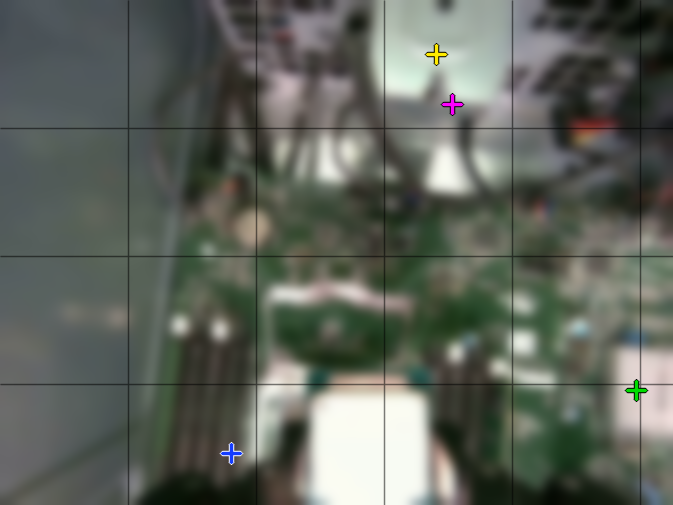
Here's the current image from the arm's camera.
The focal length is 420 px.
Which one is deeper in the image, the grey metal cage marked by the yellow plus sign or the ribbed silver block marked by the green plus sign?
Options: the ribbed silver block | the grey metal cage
the ribbed silver block
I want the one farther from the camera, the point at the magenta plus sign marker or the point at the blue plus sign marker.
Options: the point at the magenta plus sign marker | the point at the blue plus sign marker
the point at the blue plus sign marker
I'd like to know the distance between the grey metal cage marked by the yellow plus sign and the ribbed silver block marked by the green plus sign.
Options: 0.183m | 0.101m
0.183m
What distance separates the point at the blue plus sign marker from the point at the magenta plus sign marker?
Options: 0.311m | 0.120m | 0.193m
0.193m
